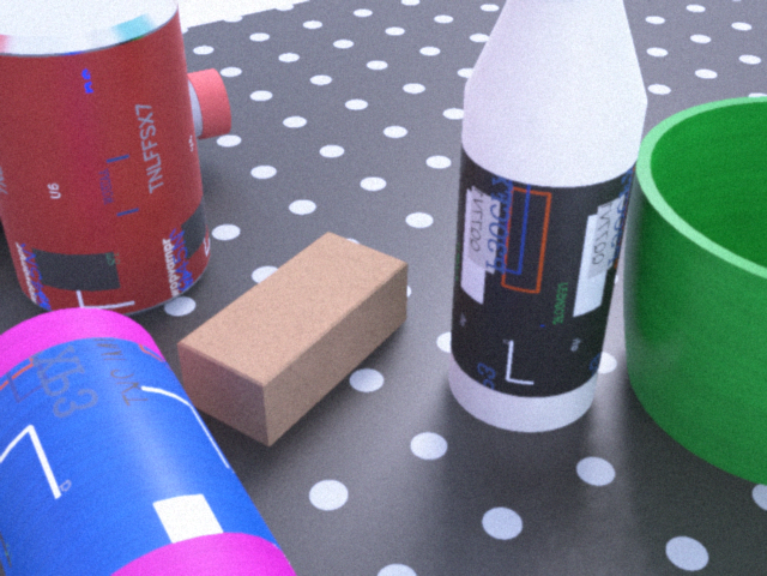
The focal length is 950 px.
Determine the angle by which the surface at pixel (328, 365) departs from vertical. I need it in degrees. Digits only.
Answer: 0
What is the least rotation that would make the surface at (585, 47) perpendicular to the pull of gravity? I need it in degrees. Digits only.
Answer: 68
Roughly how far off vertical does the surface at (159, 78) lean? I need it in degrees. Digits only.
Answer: 0
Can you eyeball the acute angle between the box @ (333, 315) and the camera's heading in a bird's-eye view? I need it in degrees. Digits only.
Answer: 35
